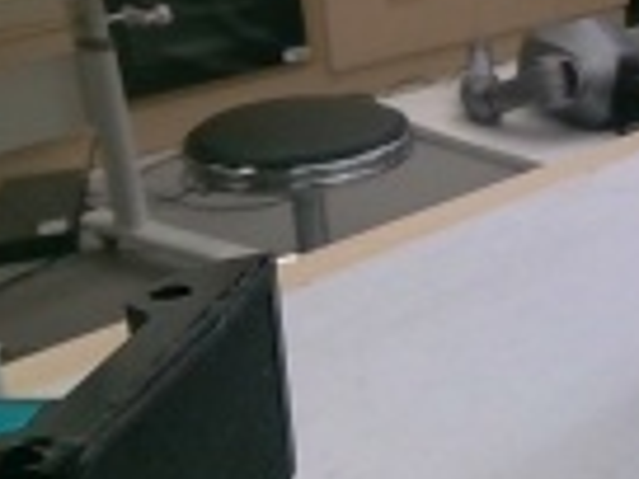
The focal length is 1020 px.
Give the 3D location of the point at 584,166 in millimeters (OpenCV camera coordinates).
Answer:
(176, -49, 663)

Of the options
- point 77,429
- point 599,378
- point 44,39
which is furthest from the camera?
point 44,39

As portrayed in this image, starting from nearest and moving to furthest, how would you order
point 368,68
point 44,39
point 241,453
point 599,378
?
1. point 241,453
2. point 599,378
3. point 44,39
4. point 368,68

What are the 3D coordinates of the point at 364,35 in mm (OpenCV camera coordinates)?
(143, -602, 3071)

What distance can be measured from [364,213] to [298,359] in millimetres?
1869

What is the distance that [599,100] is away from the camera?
2452mm

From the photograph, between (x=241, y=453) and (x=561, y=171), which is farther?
(x=561, y=171)

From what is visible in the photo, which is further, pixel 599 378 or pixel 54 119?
pixel 54 119

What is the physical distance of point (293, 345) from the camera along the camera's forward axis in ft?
1.45

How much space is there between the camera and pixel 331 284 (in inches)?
19.35

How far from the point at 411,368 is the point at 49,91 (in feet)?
5.60

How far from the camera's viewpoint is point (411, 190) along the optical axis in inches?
93.69

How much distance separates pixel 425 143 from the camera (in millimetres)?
2666

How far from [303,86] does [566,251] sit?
2578 mm

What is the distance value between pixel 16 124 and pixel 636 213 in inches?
63.97

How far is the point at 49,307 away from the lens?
2.03 metres

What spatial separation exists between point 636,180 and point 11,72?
61.91 inches

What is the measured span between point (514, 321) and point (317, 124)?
1.08 metres

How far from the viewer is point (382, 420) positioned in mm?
378

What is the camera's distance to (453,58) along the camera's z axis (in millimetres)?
3269

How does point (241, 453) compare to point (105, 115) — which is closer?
point (241, 453)

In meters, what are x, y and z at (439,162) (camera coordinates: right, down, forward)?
(0.302, -0.192, 2.536)

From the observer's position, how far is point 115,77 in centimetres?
204.6
